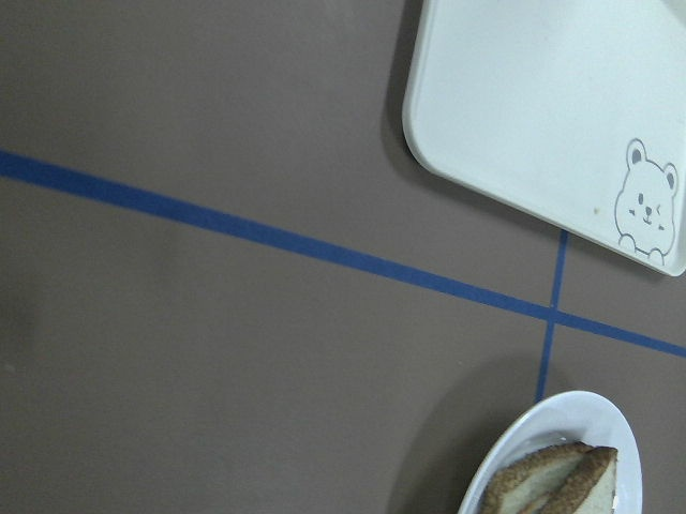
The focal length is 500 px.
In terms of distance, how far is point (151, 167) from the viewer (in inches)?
8.49

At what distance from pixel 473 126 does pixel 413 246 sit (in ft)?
0.308

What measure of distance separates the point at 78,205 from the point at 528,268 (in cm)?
29.4

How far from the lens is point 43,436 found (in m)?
0.193

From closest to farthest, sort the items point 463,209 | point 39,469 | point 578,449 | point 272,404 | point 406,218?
point 39,469
point 272,404
point 406,218
point 463,209
point 578,449

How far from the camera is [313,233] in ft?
0.858

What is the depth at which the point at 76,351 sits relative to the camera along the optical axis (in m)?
0.200

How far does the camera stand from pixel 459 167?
0.317m

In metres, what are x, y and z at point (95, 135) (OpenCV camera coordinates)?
(-0.101, -0.051, 0.203)

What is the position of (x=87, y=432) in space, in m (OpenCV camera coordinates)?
(-0.104, 0.070, 0.202)

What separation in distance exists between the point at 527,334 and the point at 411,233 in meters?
0.135

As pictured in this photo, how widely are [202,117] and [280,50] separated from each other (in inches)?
2.20

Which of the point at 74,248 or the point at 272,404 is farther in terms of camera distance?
the point at 272,404

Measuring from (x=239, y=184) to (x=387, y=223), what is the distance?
0.092 m

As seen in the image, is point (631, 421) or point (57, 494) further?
point (631, 421)

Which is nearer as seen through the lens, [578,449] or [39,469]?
[39,469]

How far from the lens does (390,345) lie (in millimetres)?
292

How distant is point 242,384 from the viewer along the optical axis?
0.240 m

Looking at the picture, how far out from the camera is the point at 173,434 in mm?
222

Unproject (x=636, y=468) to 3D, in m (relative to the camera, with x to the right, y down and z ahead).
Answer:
(0.232, 0.166, 0.393)

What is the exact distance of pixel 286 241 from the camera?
0.829ft

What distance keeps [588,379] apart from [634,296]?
9.9 centimetres

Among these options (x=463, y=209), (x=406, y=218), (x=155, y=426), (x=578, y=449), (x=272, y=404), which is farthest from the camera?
(x=578, y=449)
